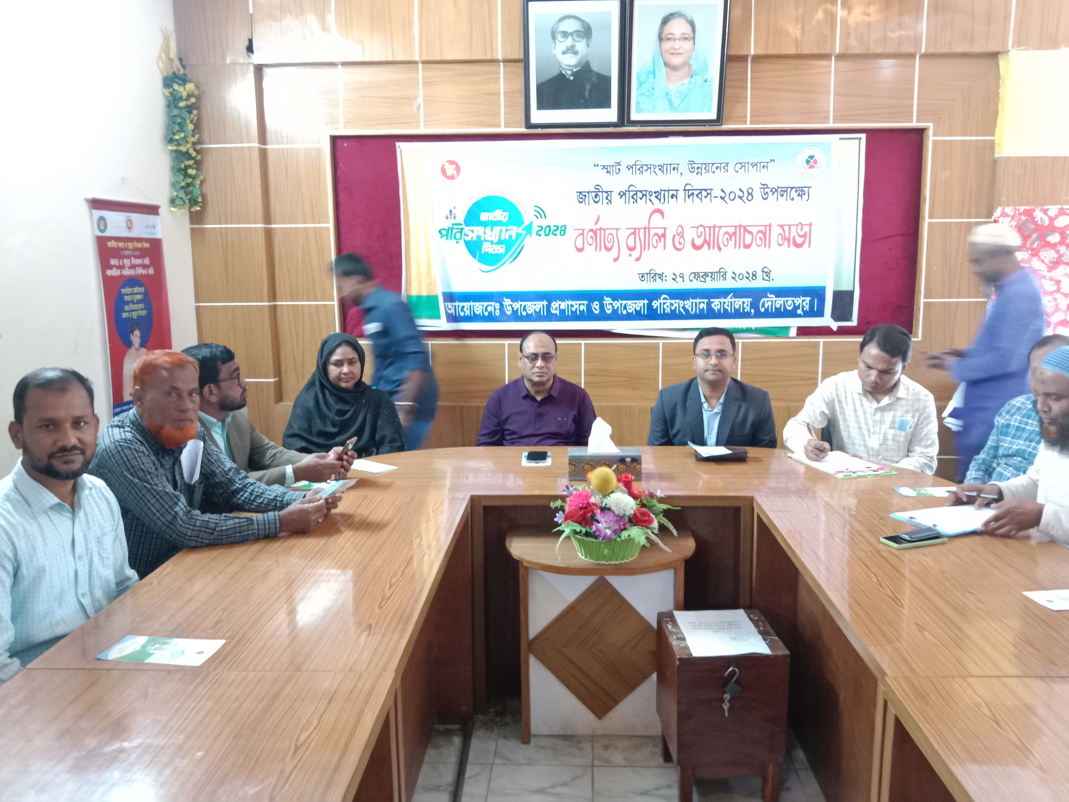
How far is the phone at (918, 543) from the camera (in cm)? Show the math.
Edge pixels: (879, 540), (947, 541)
True span parallel to the image plane ≈ 17.9 cm
Span in pixels = √((947 − 879)² + (541 − 540)²) = 68 px
Focal length ≈ 830 px
Depth = focal length × true span / span in pixels = 830 × 17.9 / 68 = 218.5 cm
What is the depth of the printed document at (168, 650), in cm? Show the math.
Edge pixels: (97, 657), (224, 640)
True span parallel to the image plane ≈ 25.1 cm
Span in pixels = √((224 − 97)² + (657 − 640)²) = 128 px
Depth = focal length × true span / span in pixels = 830 × 25.1 / 128 = 162.8 cm
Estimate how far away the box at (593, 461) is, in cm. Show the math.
Edge pixels: (568, 464), (641, 464)
True span parallel to the image plane ≈ 24.7 cm
Span in pixels = 641 − 568 = 73 px
Depth = focal length × true span / span in pixels = 830 × 24.7 / 73 = 280.8 cm
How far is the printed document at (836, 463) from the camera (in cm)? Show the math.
Edge pixels: (788, 455), (895, 474)
True span parallel to the image plane ≈ 38.5 cm
Span in pixels = √((895 − 788)² + (474 − 455)²) = 109 px
Depth = focal length × true span / span in pixels = 830 × 38.5 / 109 = 293.2 cm
